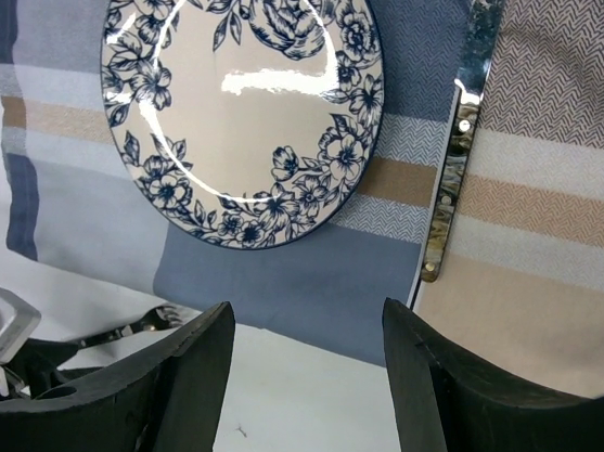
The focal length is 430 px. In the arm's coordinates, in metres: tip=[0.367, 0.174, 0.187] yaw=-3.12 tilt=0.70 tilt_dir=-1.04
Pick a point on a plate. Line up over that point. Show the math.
Plate: pixel (242, 94)
Going straight down, the gripper lands at: (402, 223)
Error right in the picture ≈ -0.113 m
Error up in the picture ≈ 0.085 m
Picture right, in the arm's axes = (cos(yaw), sin(yaw)) = (cos(-3.12), sin(-3.12)) = (-1.000, -0.022)
Picture up, in the arm's axes = (-sin(yaw), cos(yaw)) = (0.022, -1.000)
Move = error right * picture right + error up * picture up = -0.113 * (-1.000, -0.022) + 0.085 * (0.022, -1.000) = (0.115, -0.083) m
Target = tip + move = (0.367, 0.174) + (0.115, -0.083) = (0.482, 0.091) m
Distance to move = sqrt(0.115^2 + (-0.083)^2) = 0.142 m
Lined up before the move (within 0.02 m)? 0.142 >= 0.02, so no
